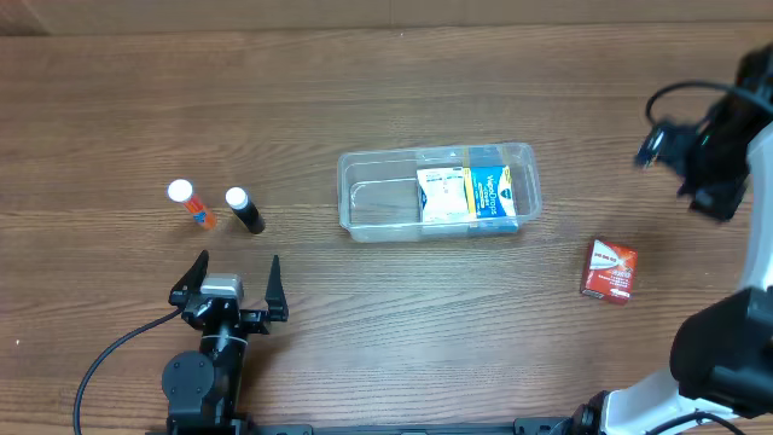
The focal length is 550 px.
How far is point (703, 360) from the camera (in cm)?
45.7
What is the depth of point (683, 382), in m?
0.480
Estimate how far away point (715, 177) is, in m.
0.648
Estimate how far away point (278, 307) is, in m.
0.713
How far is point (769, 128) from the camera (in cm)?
50.6
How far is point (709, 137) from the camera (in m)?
0.642
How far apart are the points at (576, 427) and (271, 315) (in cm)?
42.4
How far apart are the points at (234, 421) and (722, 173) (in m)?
0.635
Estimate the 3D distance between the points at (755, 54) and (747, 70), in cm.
2.0
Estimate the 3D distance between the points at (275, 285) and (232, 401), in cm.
14.8
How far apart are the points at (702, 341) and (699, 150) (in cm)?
27.8
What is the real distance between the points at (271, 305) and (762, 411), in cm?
52.9
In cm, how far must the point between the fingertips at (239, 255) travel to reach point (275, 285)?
8.2
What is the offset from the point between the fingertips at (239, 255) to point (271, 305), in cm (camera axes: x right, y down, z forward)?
5.3, 6.0, -4.9
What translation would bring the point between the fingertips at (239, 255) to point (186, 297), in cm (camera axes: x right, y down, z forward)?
-5.0, 4.9, -6.3
